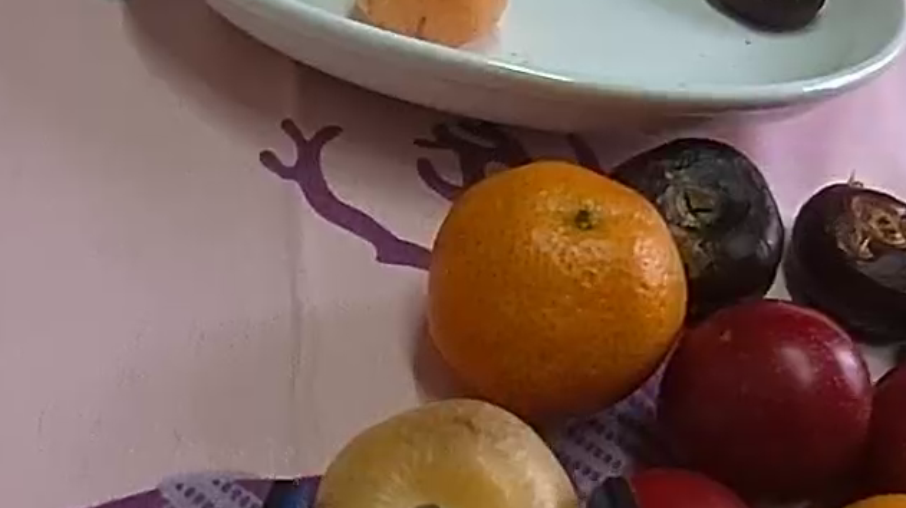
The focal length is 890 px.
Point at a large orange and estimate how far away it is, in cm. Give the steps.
Pixel: (550, 267)
Opposite edges: (437, 234), (668, 349)
Apparent size = sqrt((668 - 437)^2 + (349 - 234)^2) = 258 px
Physical size: about 4.4 cm
Depth = focal length * physical size / apparent size = 890 * 4.4 / 258 = 15.2 cm
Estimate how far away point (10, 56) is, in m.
0.22
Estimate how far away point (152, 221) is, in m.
0.19
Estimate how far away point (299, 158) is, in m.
0.21
